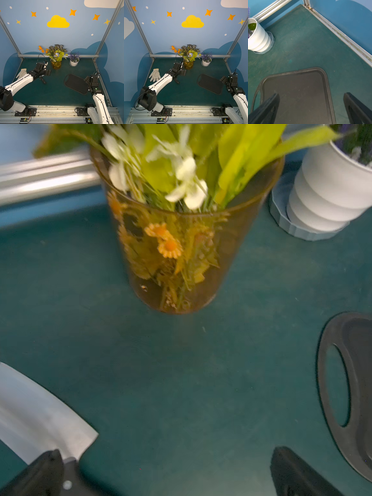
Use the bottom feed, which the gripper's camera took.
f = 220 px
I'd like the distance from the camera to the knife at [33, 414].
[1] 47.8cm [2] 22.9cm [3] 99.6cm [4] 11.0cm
2
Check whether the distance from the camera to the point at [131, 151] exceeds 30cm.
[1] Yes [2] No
2
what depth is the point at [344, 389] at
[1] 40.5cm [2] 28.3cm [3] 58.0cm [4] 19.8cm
2
